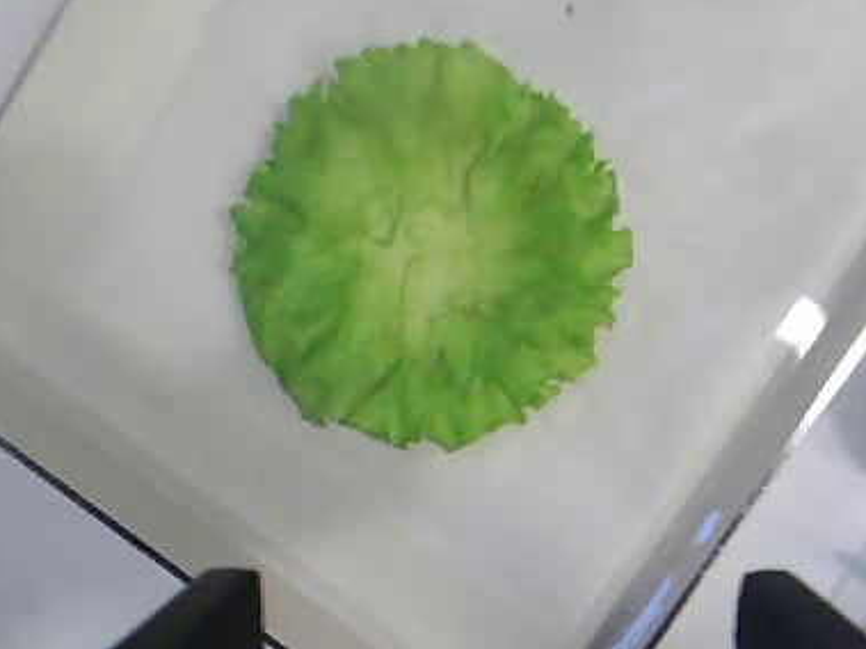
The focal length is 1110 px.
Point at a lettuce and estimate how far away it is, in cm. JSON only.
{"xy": [435, 247], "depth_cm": 32.1}
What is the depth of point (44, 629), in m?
0.36
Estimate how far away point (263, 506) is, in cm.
34.9
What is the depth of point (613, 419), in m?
0.33
